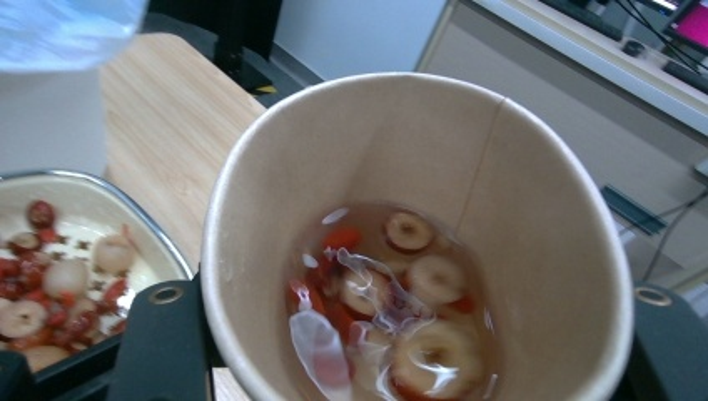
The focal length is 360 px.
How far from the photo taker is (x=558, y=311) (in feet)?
0.253

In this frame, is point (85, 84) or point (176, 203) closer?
point (85, 84)

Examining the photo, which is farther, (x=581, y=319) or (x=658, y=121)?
(x=658, y=121)

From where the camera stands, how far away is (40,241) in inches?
7.54

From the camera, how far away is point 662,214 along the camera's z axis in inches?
43.93

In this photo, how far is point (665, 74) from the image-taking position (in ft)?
3.501

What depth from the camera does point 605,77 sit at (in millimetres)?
1045

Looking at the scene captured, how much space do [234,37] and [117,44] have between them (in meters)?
1.443

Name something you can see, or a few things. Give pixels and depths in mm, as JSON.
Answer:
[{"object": "cup", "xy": [535, 208], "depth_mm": 87}]

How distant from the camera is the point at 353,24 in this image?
59.41 inches

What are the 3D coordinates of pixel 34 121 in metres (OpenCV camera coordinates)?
(-0.208, -0.052, 0.235)

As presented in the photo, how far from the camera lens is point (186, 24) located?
1.644 metres

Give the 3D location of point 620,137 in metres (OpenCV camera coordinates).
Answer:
(0.820, -0.191, 1.104)

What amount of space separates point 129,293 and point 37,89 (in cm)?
14.7

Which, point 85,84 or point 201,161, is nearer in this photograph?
point 85,84

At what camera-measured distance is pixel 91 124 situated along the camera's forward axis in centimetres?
30.3

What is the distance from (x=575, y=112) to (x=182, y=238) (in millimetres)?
1232

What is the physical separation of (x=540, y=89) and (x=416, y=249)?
127.7 cm
